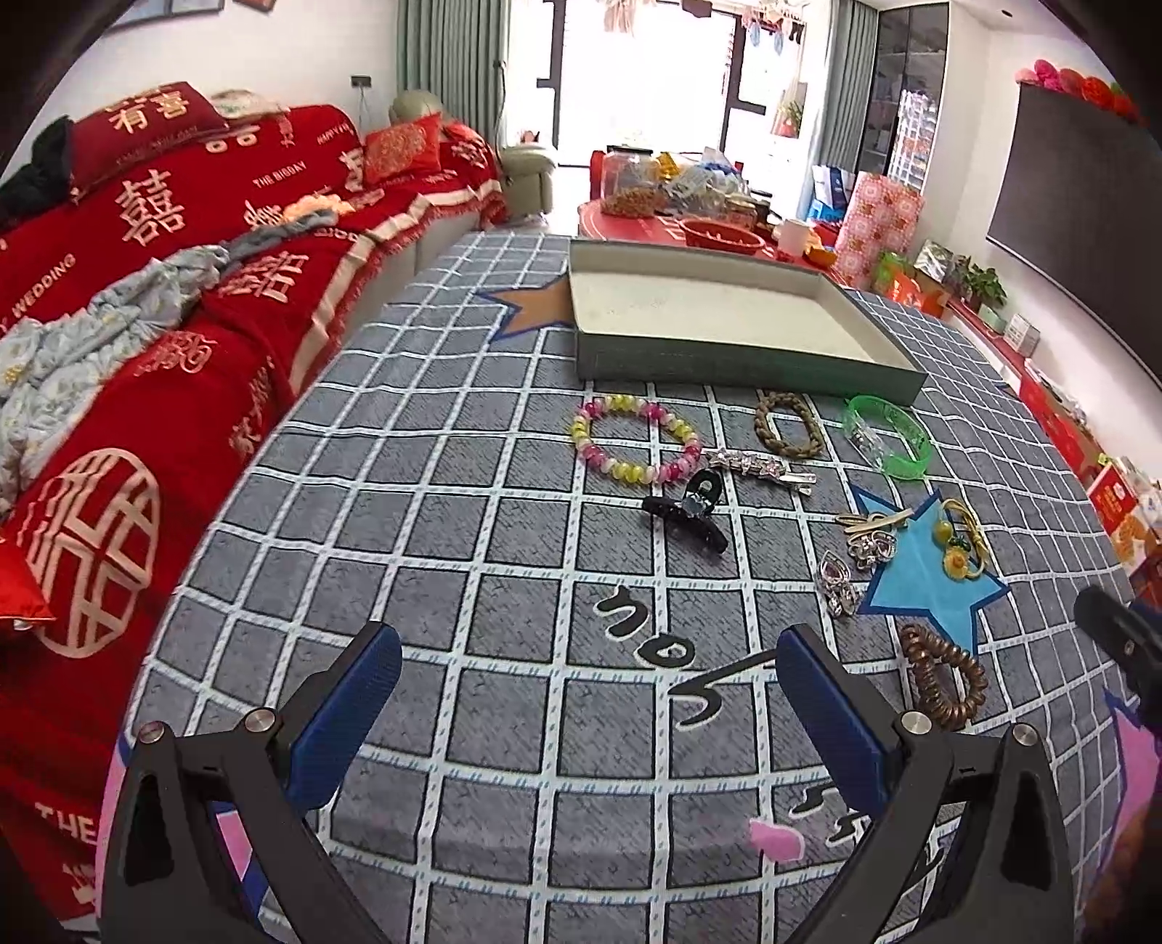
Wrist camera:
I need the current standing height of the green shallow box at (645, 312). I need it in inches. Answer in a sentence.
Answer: It's 1.4in tall.
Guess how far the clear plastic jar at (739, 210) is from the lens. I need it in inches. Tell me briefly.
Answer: Close to 39.3in.
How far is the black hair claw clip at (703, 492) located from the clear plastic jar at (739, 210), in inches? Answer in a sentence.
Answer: I'd say 46.0in.
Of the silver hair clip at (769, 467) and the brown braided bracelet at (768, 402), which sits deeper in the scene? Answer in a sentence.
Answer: It would be the brown braided bracelet.
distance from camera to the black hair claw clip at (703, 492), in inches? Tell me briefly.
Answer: 8.4in.
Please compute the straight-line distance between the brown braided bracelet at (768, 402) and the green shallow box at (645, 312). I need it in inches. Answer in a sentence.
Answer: They're about 5.5in apart.
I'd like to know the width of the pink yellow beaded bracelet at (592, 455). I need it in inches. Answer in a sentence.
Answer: I'd estimate 2.8in.
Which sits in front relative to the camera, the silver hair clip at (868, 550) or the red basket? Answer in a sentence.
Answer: The silver hair clip is the nearer one.
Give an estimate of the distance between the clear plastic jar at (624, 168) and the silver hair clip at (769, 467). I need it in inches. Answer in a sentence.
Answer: That's roughly 50.3in.
